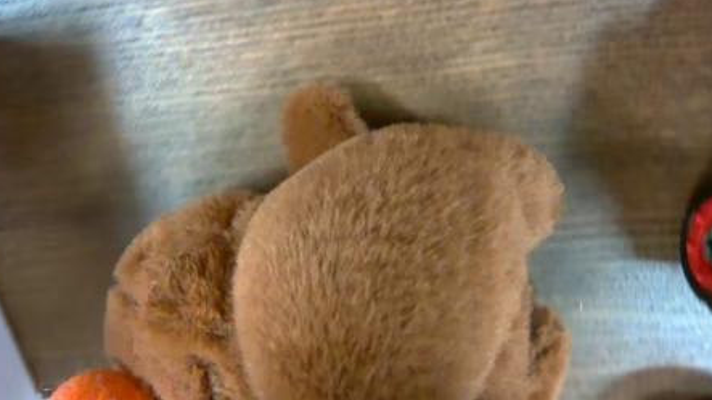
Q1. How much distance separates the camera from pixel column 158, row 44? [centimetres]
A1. 13.1 cm.

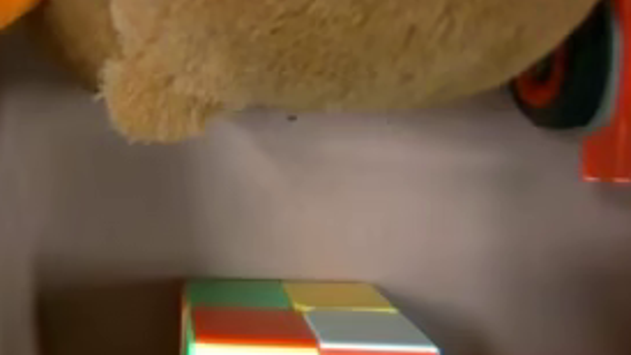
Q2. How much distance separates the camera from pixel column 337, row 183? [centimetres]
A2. 19.0 cm.

